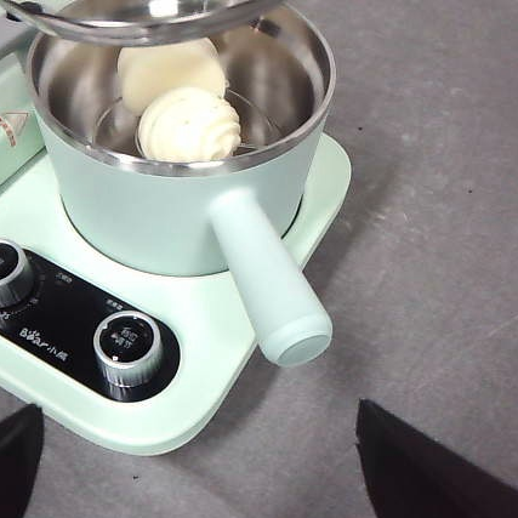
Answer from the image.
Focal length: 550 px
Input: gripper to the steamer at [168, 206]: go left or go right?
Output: left
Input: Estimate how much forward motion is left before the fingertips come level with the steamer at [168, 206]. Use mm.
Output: 154
